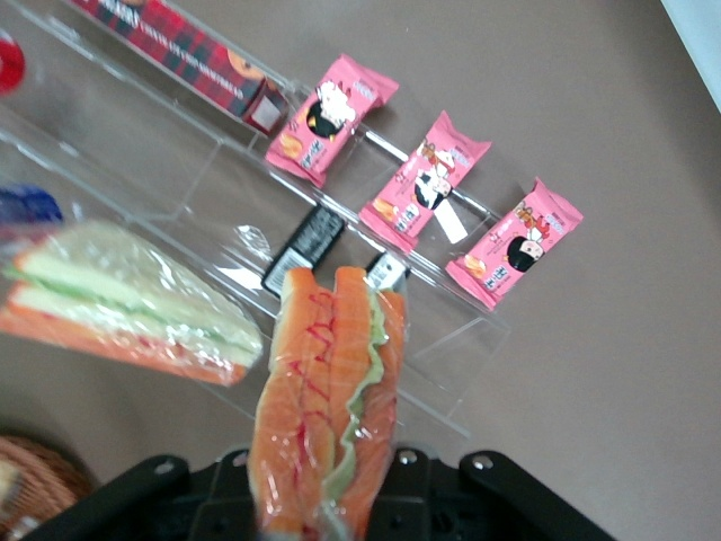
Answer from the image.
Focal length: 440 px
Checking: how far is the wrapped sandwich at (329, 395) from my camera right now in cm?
12.4 centimeters

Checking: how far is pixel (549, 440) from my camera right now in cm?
46.0 centimeters

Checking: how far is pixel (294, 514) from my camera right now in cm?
9.5 centimeters

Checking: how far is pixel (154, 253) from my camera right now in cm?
27.4 centimeters

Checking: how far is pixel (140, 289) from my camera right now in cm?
23.4 centimeters

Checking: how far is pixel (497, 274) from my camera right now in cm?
38.1 centimeters

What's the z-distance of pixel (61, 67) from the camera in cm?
43.7 centimeters

